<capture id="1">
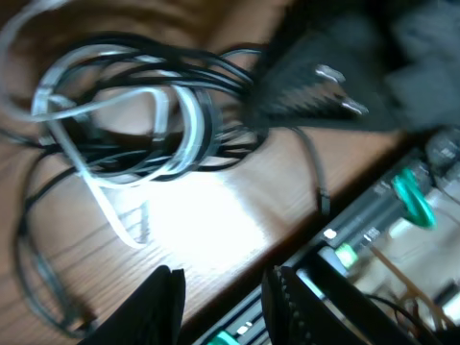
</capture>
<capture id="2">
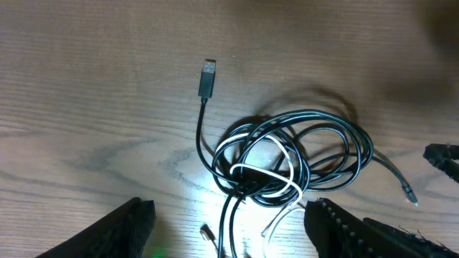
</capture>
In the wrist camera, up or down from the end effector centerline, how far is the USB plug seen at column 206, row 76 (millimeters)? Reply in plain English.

11mm up in the tool frame.

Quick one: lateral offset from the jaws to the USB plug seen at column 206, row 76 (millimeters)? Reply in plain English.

About 26mm to the left.

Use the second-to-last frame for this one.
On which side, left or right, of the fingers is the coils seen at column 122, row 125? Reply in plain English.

Going by the photo, left.

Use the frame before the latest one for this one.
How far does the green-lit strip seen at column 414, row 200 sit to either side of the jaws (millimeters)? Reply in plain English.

Estimate: 187mm to the right.

